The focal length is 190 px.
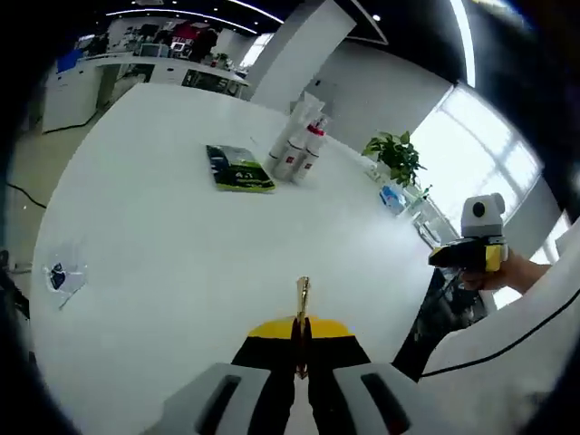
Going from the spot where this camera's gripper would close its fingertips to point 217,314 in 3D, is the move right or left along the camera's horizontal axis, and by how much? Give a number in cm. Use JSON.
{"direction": "left", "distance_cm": 7.6}

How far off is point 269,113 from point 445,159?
2185 mm

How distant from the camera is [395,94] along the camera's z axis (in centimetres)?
195.9

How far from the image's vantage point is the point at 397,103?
198.0cm

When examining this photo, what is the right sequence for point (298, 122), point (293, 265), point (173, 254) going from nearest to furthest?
point (173, 254) < point (293, 265) < point (298, 122)

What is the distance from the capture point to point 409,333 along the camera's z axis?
11.88 inches

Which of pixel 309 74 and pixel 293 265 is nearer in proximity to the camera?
pixel 293 265

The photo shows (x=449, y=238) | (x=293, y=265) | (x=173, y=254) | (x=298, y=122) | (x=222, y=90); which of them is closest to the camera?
(x=173, y=254)

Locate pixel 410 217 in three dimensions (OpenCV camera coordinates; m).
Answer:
(0.713, -0.082, 1.073)

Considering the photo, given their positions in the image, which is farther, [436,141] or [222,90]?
[222,90]

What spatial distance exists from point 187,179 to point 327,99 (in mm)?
3255

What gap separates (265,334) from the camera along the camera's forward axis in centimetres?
8.4

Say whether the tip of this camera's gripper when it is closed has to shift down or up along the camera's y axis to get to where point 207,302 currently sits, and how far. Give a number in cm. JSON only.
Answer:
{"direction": "down", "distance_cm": 2.1}

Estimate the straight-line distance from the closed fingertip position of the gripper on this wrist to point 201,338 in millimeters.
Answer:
98

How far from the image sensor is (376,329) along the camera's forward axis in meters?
0.263

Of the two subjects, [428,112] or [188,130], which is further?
[428,112]

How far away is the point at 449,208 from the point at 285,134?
2352 mm

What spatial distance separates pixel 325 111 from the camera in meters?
2.715

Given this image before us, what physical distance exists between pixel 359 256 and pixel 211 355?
329 millimetres

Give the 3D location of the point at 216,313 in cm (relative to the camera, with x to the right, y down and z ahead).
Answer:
(-8.0, 8.1, 16.2)

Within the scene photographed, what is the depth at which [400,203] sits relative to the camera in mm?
780

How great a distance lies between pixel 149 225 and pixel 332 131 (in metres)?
3.071

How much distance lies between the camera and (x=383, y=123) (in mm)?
2180

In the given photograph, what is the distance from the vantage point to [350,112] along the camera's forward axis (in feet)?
8.107

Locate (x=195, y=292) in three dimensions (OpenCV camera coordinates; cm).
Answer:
(-10.2, 6.2, 16.4)

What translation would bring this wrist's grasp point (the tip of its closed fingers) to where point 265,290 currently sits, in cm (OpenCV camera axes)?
(-3.5, 2.0, 8.9)

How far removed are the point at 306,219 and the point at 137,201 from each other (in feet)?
0.943
